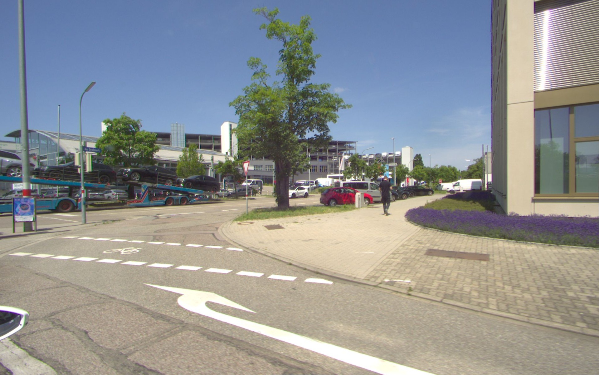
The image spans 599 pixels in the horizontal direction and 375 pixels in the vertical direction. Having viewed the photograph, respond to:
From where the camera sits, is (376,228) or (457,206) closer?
(376,228)

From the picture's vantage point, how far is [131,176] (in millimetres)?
24939

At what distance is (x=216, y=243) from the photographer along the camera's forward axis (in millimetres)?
9305

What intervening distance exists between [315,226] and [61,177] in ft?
64.2

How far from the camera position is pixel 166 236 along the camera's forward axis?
10408mm

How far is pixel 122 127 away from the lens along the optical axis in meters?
27.1

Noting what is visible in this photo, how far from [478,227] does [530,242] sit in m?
1.23

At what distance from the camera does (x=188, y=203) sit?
28.6 metres

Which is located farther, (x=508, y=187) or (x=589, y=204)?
(x=508, y=187)

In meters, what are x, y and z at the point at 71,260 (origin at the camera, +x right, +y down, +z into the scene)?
(-5.15, 1.45, 6.90)

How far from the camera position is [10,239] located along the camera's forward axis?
31.4 ft

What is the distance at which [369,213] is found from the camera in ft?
53.5

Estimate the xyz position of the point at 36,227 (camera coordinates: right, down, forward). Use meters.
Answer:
(-10.05, 1.26, 11.71)

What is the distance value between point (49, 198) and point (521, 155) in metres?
26.4

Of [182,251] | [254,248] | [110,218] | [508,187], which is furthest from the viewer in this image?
[110,218]

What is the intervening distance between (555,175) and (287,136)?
13.6 m

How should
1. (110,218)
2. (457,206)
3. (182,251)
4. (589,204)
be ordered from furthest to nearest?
(110,218), (457,206), (589,204), (182,251)

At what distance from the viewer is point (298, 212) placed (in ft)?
54.6

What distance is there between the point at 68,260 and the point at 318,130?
16.6 meters

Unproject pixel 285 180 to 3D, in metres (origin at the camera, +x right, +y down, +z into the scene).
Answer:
(-0.88, -0.76, 18.93)

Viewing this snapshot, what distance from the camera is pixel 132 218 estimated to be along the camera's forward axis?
16.4 m

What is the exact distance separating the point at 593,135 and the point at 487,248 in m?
6.91

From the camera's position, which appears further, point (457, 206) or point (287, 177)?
point (287, 177)
